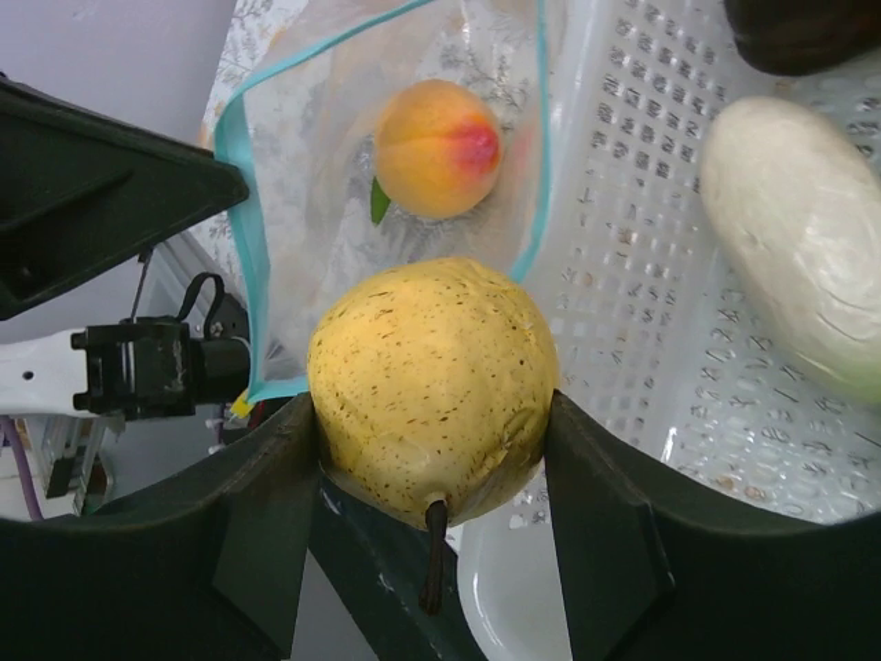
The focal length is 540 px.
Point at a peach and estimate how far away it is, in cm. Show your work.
Pixel: (438, 134)
Opposite edges: (438, 80), (438, 219)
Size in the image = 219 - 80 = 139 px
Real size ≈ 7.6 cm
Distance from the camera = focal length * real size / size in the image = 540 * 7.6 / 139 = 29.5 cm
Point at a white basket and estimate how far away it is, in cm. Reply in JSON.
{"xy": [668, 358], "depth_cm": 25.7}
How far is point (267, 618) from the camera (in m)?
0.10
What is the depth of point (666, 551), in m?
0.07
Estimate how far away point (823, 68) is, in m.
0.20
